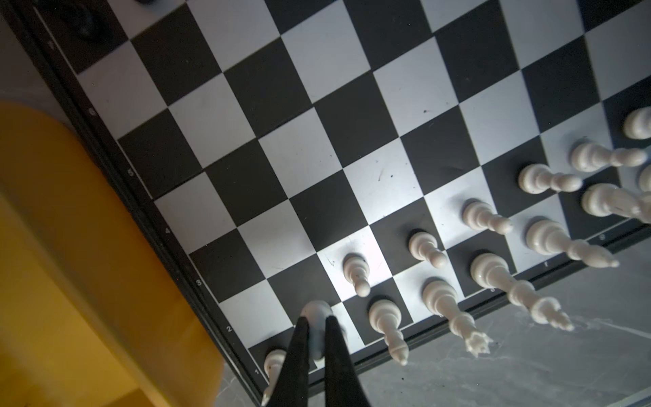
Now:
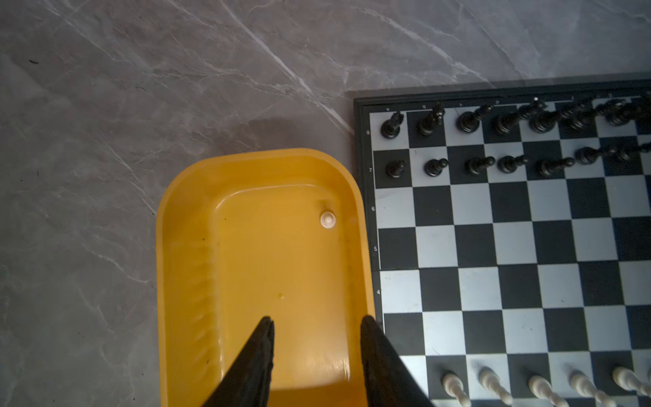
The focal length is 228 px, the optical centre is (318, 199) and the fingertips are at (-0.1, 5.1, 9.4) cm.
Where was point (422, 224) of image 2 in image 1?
[176, 96]
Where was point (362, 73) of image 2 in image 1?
out of view
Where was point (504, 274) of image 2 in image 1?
[328, 113]
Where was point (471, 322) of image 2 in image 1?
[307, 207]
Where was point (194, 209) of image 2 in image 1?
out of view
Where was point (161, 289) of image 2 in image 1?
out of view
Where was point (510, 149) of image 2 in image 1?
out of view
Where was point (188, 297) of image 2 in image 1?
out of view
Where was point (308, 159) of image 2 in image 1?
out of view
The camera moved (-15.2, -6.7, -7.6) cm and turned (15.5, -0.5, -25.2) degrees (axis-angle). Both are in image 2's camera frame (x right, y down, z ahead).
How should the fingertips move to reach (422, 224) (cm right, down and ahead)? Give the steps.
Same point in image 1: (176, 96)
Lens distortion: small
Without the rotation = (176, 96) rotated by (-15.5, 0.5, 25.2) degrees = (232, 119)
Parallax in x = 232 - 422 = -190 px
Pixels from centre = 232 - 318 = -86 px
Depth = (focal length · move right - pixels from centre · move ahead) / parallax = (228 · (-15.2) - (-86) · (-7.6)) / (-190) = (-3465.6 - 653.6) / (-190) = -4119.2 / (-190) = 21.7 cm
Right of the camera ≈ 9.9 cm
Down from the camera ≈ 2.2 cm
Offset = (right, down, depth) - fingertips = (9.9, 2.2, 21.7) - (-0.1, 5.1, 9.4) = (10.0, -2.9, 12.3) cm
Between the fingers? no
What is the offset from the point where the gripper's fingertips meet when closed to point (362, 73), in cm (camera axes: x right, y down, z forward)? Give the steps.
Same point in image 1: out of view, so can't triangulate
Depth by eye ≈ 25.2 cm
Right of the camera ≈ 4.9 cm
Down from the camera ≈ -13.0 cm
Offset = (right, down, depth) - fingertips = (4.9, -13.0, 25.2) - (-0.1, 5.1, 9.4) = (5.0, -18.1, 15.8) cm
Between the fingers? no
